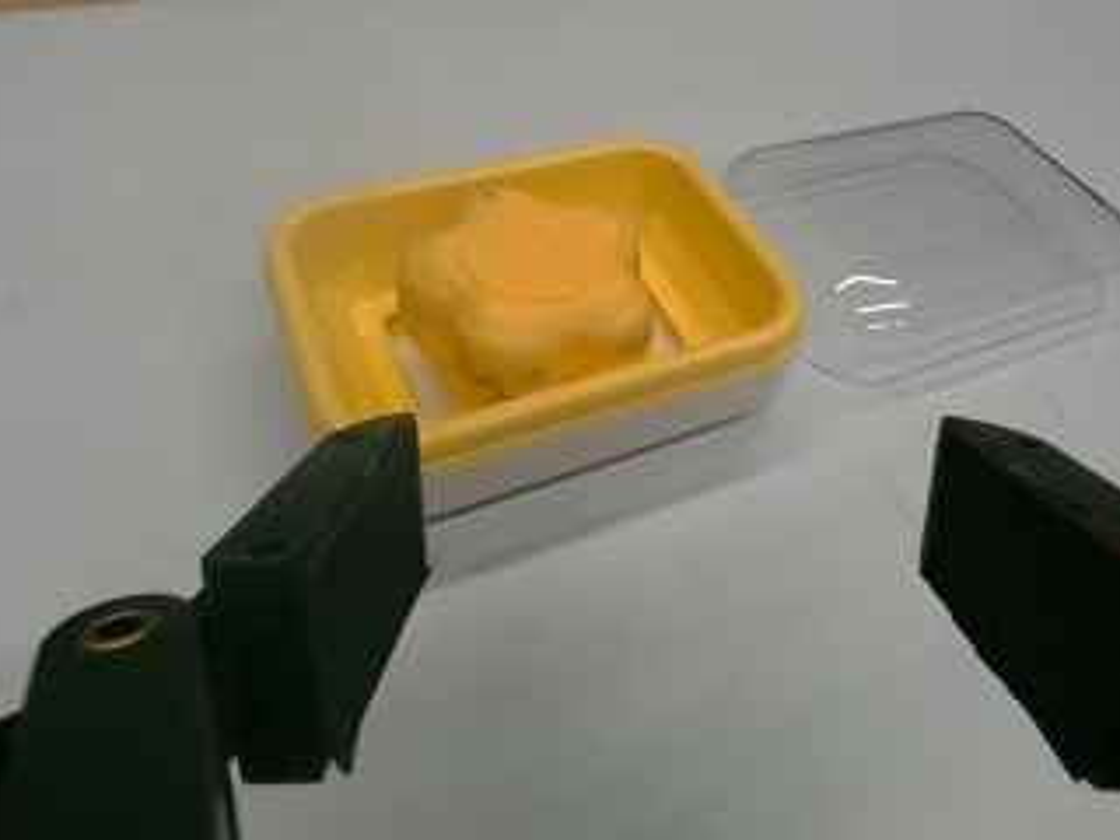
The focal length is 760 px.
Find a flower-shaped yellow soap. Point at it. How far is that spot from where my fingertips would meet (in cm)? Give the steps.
Where the fingertips would meet: at (667, 470), depth: about 11.4 cm
Flower-shaped yellow soap: at (523, 292), depth: about 17.8 cm
Ahead = object depth - fingertip depth = 17.8 - 11.4 = 6.4 cm
Right of the fingertips: about -2.8 cm
Down from the fingertips: about -3.8 cm
Total distance = sqrt(ahead^2 + right^2 + down^2) = sqrt(6.4^2 + (-2.8)^2 + (-3.8)^2) = 8.0 cm
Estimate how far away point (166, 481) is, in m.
0.19
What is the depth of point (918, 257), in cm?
27.3
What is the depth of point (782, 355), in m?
0.20
